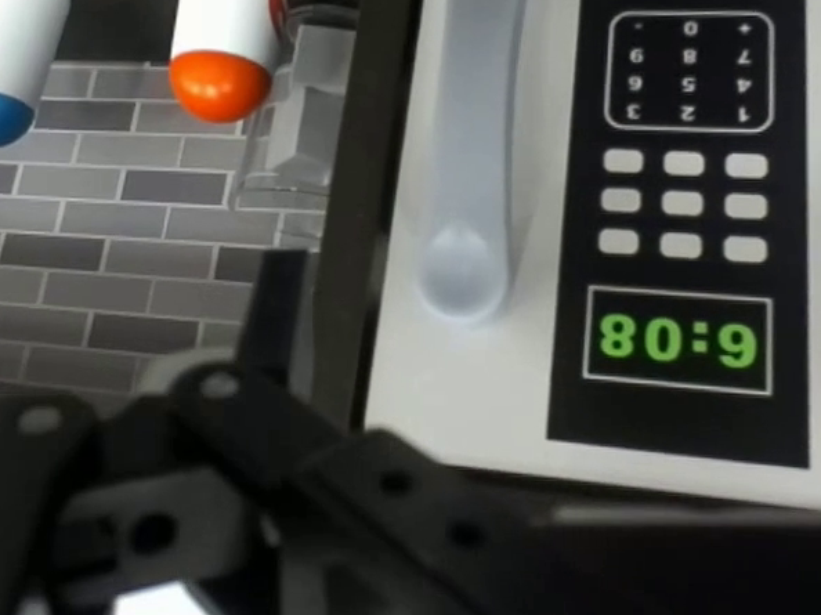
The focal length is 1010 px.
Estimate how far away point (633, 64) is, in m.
0.224
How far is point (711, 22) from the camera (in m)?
0.223
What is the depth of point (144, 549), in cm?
11.4
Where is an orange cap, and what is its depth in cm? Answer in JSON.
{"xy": [219, 83], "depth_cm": 27.3}
